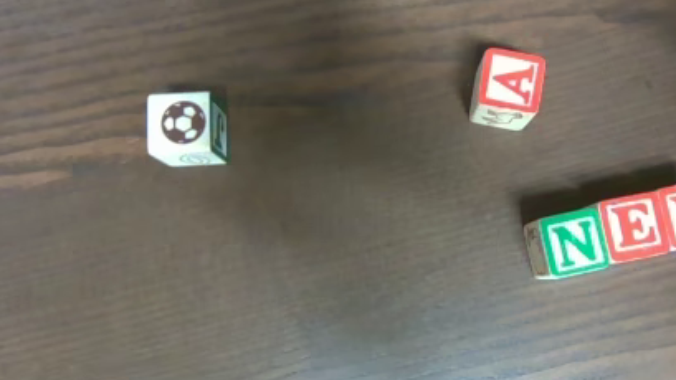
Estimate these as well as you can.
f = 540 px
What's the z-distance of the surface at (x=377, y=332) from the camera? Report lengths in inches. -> ~10.6 inches
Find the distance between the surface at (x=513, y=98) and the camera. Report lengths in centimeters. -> ~25.5 centimeters
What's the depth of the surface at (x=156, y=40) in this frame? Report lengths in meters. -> ~0.308 meters
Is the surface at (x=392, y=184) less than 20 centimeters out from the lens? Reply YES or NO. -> NO
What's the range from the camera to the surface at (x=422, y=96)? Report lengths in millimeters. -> ~290 millimeters
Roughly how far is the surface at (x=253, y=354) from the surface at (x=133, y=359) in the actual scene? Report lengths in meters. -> ~0.061 meters
